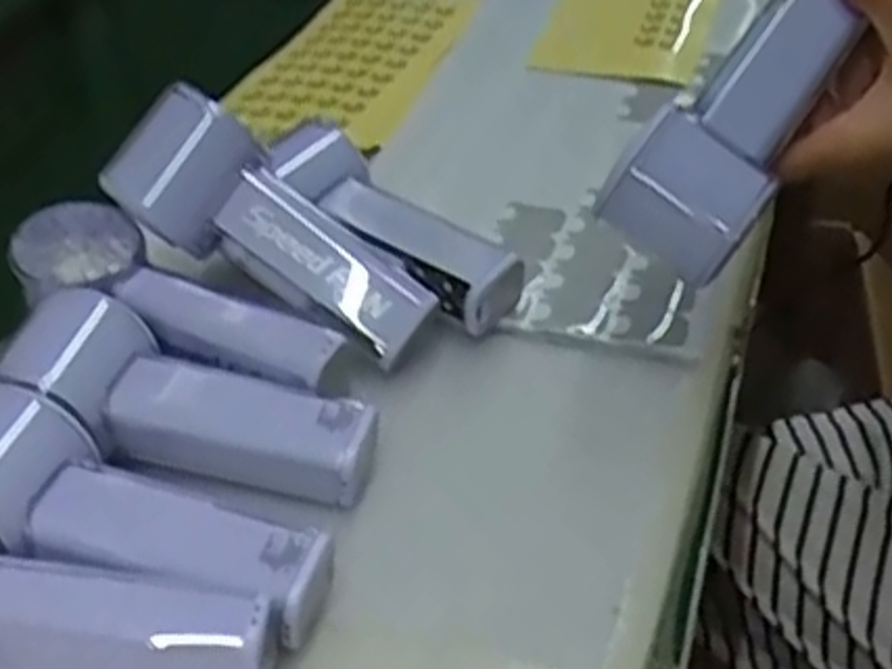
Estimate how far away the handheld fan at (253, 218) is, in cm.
52.8
